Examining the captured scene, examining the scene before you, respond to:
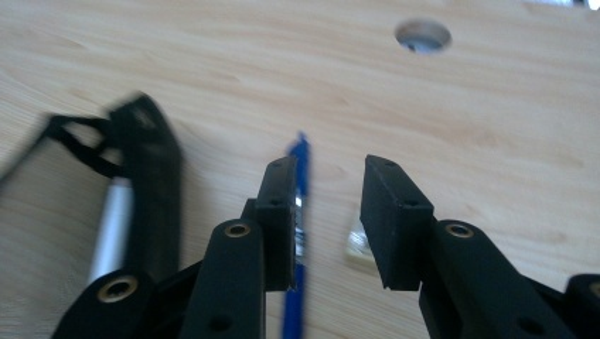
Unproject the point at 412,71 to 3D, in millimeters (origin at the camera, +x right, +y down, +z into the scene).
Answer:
(95, -83, 259)

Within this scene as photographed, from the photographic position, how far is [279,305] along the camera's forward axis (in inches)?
6.72

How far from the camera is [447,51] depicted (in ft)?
0.88

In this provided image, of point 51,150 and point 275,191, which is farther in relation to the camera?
point 51,150

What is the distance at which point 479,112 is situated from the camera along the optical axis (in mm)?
232

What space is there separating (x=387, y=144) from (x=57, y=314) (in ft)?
0.76

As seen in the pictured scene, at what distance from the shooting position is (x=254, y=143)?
0.23 m

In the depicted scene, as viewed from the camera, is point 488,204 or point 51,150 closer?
point 488,204

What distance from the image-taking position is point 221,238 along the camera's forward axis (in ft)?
0.23

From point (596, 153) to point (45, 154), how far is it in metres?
0.40

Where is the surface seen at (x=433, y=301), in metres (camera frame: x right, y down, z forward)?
(0.030, 0.030, 0.068)

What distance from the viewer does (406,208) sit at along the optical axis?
0.07m

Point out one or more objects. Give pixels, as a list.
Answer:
- blue pen (297, 212)

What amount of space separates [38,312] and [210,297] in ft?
0.63

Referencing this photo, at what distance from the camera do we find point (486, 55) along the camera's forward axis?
0.862ft

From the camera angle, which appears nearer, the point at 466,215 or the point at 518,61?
the point at 466,215

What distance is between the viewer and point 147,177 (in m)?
0.14

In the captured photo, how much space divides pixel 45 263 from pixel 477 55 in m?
0.36
